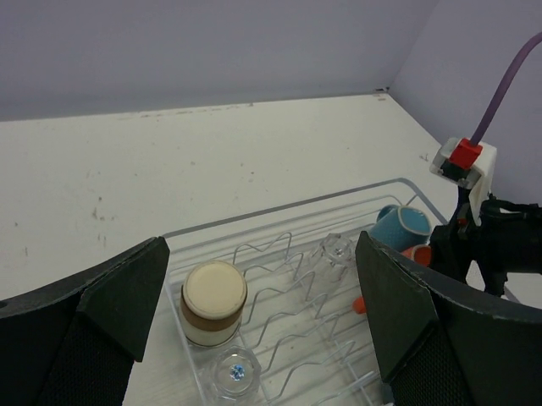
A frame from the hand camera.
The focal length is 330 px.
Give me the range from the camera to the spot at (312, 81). Close to 0.850 metres.
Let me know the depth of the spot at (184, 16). About 0.582 metres from the camera.
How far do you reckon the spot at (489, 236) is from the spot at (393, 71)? 0.802 metres or so.
